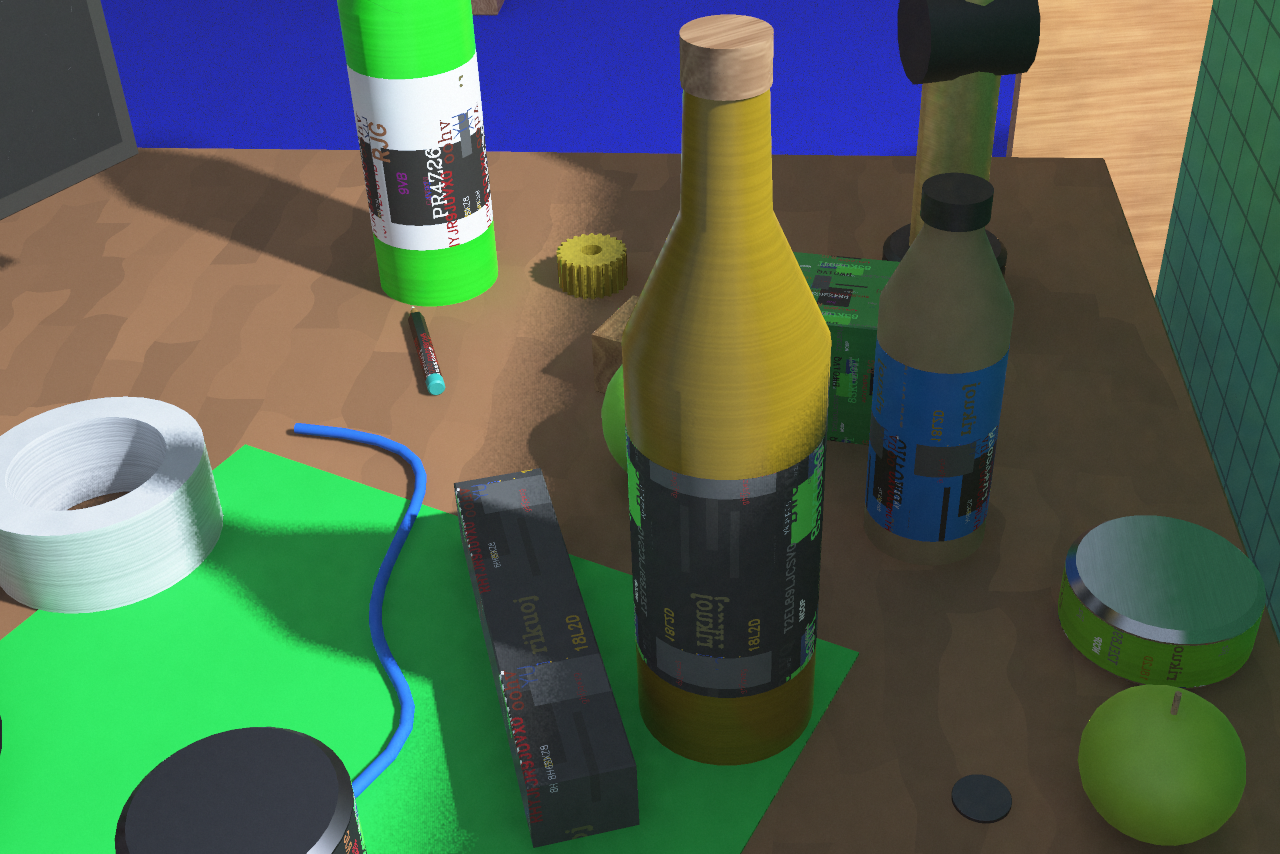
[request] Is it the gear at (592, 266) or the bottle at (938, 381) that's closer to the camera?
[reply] the bottle
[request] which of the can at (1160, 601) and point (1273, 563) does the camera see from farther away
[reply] point (1273, 563)
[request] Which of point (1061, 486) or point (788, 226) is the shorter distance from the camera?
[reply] point (1061, 486)
